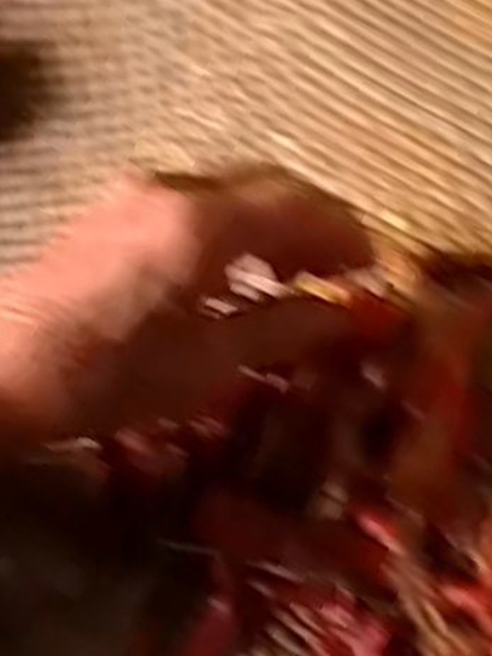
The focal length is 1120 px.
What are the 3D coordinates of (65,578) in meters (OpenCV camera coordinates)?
(-0.061, 0.085, 0.377)

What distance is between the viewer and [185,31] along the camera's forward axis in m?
0.48

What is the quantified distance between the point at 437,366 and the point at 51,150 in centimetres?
18.5

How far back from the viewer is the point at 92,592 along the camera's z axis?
37.2cm

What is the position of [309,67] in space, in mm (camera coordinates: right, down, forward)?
(27, -107, 466)

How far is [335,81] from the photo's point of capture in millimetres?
462

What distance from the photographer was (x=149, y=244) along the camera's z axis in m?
0.32

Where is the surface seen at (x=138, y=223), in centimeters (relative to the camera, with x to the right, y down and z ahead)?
(-3.0, -2.9, 32.0)

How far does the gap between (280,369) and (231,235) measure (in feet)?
0.30

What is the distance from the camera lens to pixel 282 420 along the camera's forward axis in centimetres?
38.8

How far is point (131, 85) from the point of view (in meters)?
0.47

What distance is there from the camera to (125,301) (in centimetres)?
31.6

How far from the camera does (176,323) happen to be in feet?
1.07

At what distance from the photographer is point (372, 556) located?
36.6 centimetres

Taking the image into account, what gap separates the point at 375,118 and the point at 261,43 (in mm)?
61

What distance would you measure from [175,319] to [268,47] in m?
0.19
